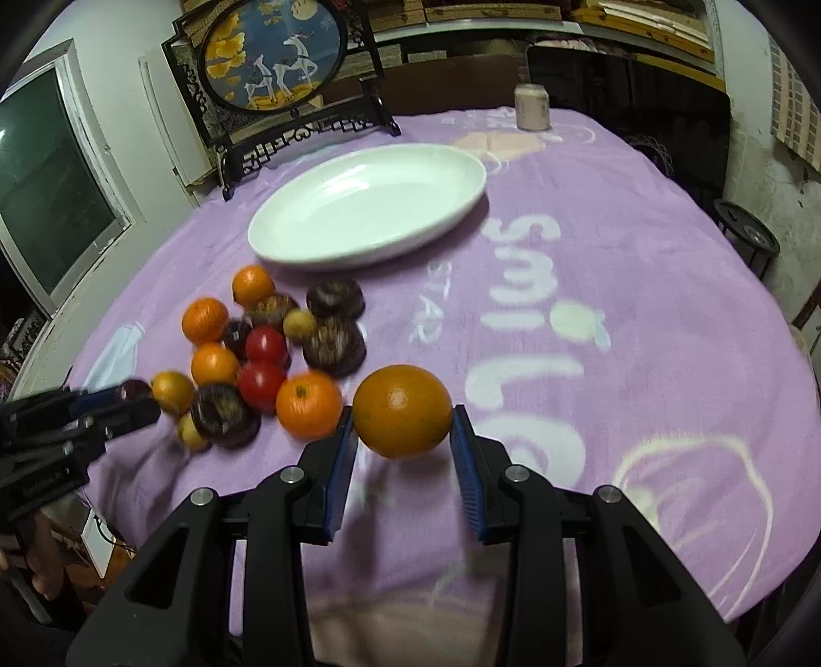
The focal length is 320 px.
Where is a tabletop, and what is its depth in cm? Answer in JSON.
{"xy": [642, 257], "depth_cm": 19.9}
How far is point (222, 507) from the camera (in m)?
0.06
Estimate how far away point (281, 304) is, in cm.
22.2
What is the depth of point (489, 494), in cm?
6.9
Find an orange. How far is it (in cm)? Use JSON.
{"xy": [402, 411], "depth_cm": 10.0}
